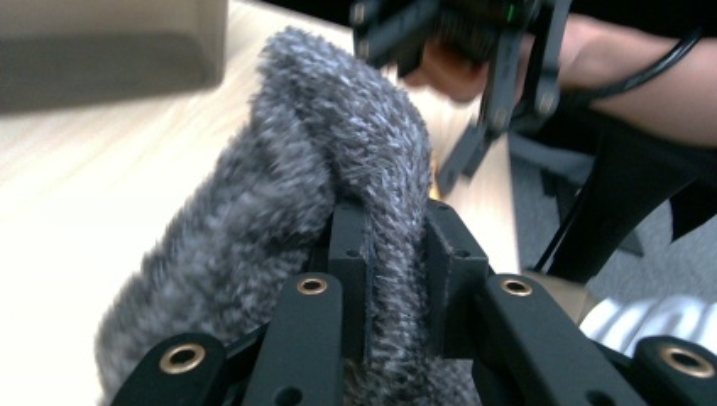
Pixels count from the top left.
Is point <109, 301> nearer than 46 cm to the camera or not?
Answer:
yes
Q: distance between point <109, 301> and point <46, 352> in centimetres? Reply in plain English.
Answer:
Straight line: 3.2 cm.
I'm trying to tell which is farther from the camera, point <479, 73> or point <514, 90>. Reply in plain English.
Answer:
Point <479, 73> is the farther one.
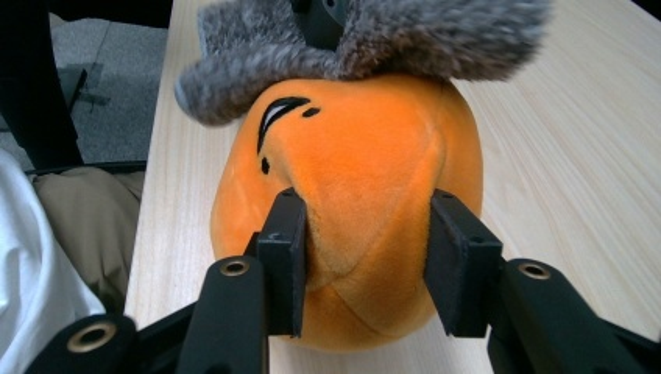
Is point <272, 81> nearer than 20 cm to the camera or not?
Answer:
yes
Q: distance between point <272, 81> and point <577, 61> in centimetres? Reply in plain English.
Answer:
Straight line: 37.9 cm.
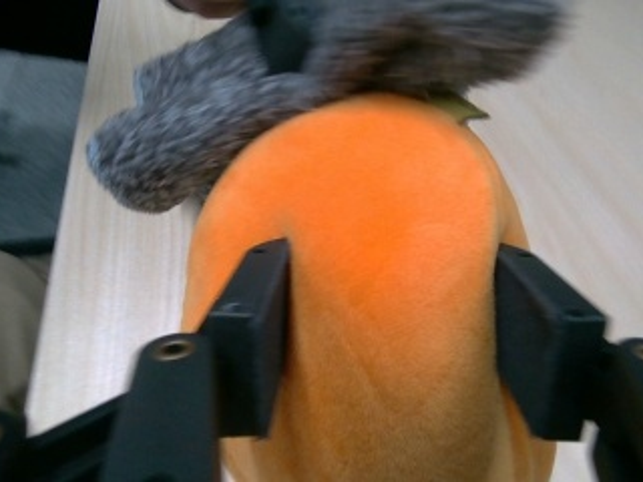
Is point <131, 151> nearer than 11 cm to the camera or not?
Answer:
no
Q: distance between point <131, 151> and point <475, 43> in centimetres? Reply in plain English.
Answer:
Straight line: 10.6 cm.
